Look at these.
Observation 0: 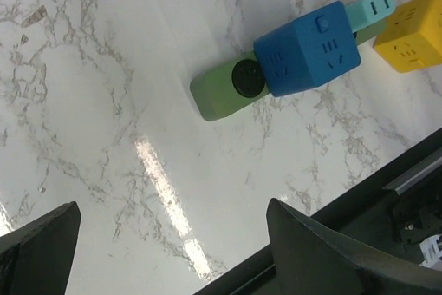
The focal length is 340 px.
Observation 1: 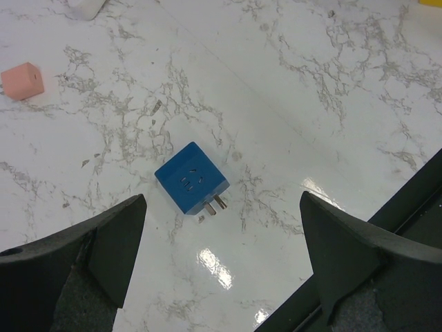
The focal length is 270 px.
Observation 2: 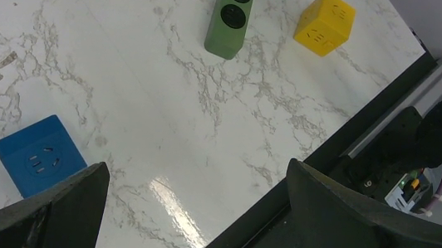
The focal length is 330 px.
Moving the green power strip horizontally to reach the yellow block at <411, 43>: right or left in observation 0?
right
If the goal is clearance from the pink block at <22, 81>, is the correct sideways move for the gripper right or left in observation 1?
right
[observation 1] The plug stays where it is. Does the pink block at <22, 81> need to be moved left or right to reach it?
right
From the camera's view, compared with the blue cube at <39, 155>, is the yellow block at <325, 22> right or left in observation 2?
right
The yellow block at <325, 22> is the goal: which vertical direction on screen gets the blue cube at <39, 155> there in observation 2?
up
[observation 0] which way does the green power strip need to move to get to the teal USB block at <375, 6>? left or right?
right
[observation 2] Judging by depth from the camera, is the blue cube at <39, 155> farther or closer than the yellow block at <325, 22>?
closer
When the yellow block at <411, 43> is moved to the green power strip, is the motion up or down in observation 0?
down
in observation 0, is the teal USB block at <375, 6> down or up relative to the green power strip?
up
